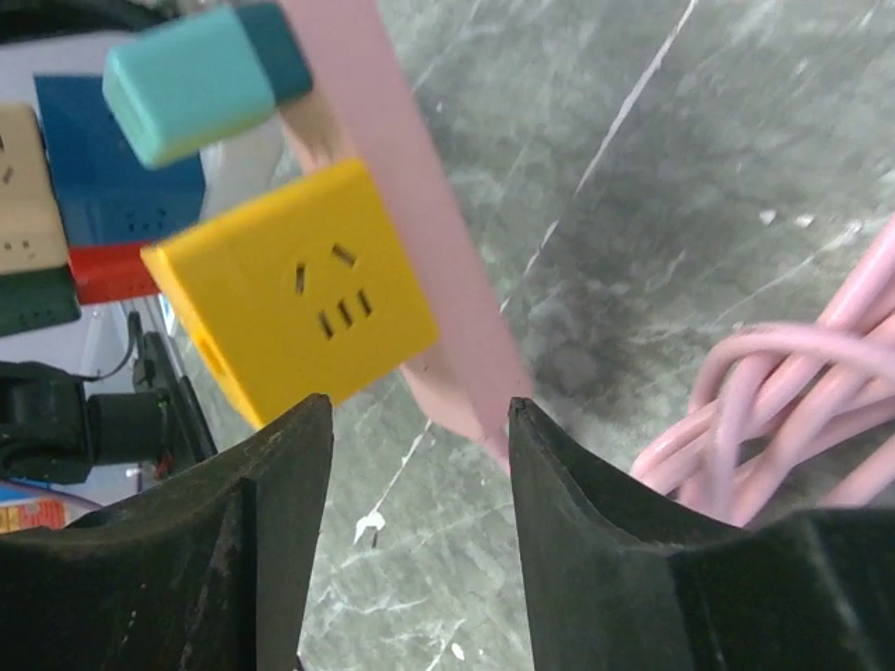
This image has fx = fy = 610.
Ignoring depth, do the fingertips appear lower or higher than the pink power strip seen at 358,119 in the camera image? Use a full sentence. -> The fingertips are lower in the camera image.
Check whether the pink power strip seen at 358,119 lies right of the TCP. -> No
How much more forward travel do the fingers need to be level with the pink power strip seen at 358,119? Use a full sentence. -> Depth-wise, along the approach, the pink power strip seen at 358,119 lies in front of the fingers by 73 mm.
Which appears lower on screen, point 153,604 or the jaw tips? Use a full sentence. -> In the picture, point 153,604 appears lower than the jaw tips.
